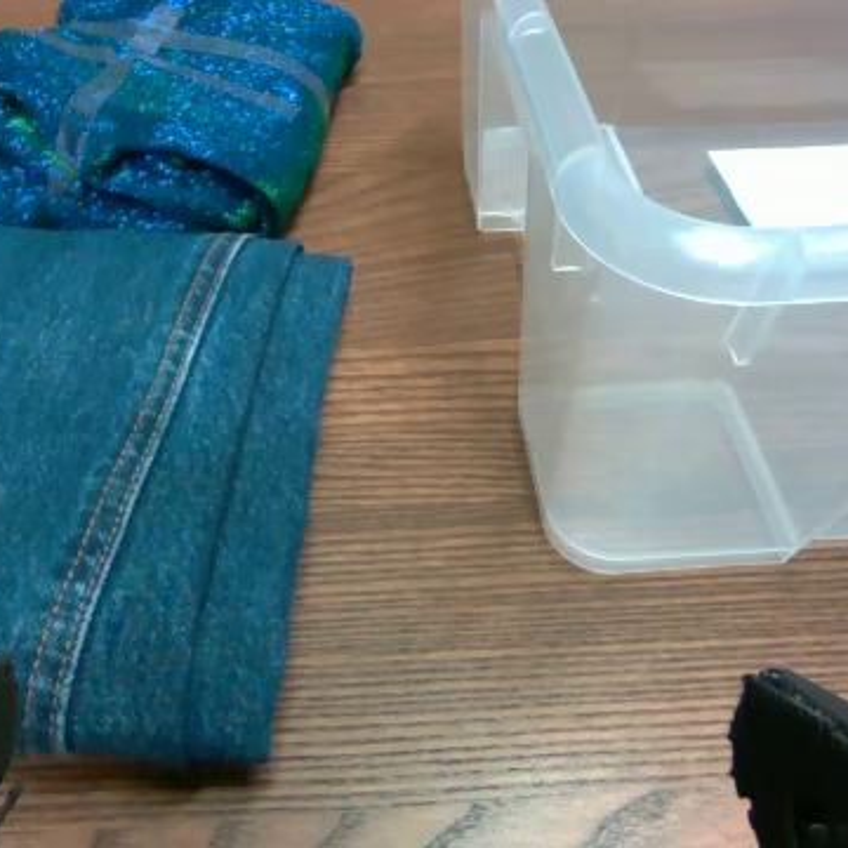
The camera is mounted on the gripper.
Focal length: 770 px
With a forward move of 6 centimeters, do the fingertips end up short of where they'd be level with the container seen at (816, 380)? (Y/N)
Y
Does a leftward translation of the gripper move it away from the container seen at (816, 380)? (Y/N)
Y
